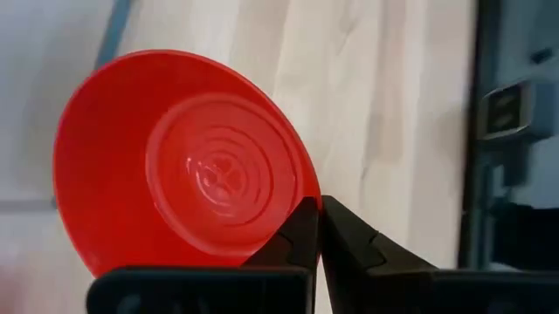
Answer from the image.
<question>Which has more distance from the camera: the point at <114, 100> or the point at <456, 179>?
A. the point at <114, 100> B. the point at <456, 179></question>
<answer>B</answer>
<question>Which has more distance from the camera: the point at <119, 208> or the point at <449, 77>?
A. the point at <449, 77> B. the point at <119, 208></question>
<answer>A</answer>
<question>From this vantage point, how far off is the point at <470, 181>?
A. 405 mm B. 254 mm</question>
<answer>B</answer>
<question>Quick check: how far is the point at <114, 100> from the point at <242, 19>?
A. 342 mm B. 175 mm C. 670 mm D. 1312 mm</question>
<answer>B</answer>
